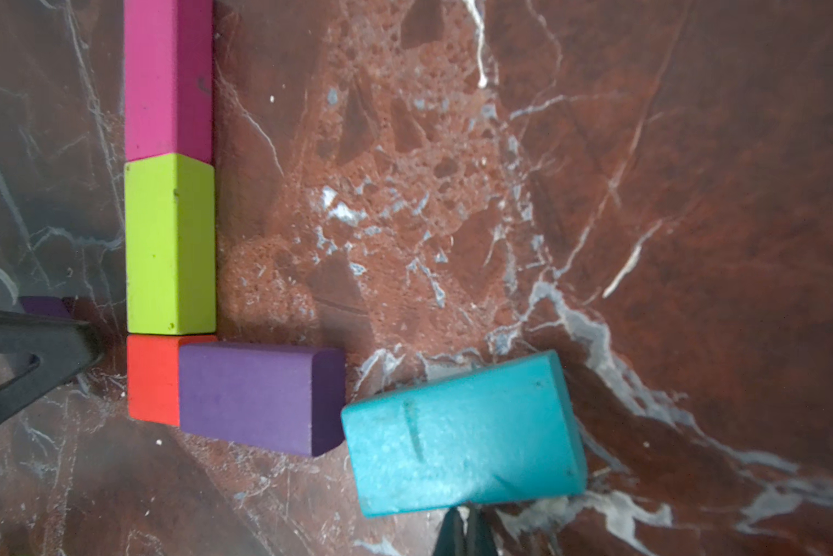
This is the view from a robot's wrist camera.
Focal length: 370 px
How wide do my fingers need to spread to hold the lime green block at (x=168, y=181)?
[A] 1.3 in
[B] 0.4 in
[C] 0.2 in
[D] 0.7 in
[A] 1.3 in
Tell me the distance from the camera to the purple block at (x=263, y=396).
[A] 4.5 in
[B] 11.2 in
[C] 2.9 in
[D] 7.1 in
[A] 4.5 in
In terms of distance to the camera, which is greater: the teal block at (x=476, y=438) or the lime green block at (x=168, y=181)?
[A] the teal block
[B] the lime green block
[B] the lime green block
